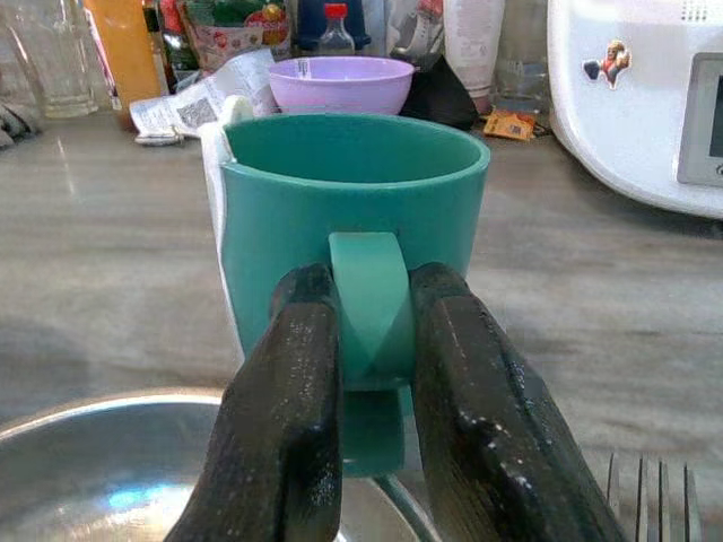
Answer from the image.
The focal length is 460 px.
What distance separates the surface at (566, 232) from the camera? Reply in plain English. Measured from the camera, the surface at (566, 232) is 283 mm away.
I want to know how far the surface at (159, 495) is from the camera. Reply in plain English. The distance between the lens and the surface at (159, 495) is 129 mm.
The surface at (356, 88) or the surface at (705, 77): which one is nearer the camera? Reply in plain English. The nearer to the camera, of the surface at (356, 88) and the surface at (705, 77), is the surface at (705, 77).
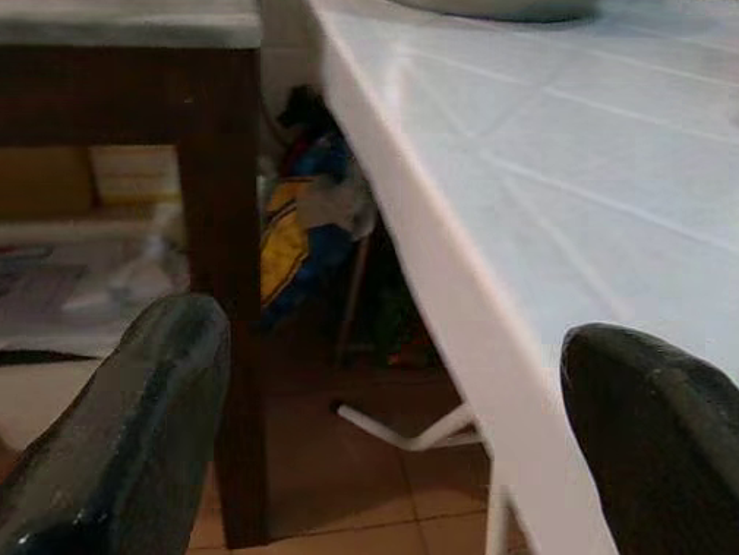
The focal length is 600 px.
What distance separates the surface at (343, 552) from the camera? Reply in plain English. Measured from the camera, the surface at (343, 552) is 852 mm away.
I want to know how far the surface at (379, 188) is from the camera. Reply in plain English. The distance between the lens and the surface at (379, 188) is 275 mm.
The surface at (344, 50) or the surface at (608, 246): which one is nearer the camera? Reply in plain English. The nearer to the camera, of the surface at (344, 50) and the surface at (608, 246), is the surface at (608, 246).
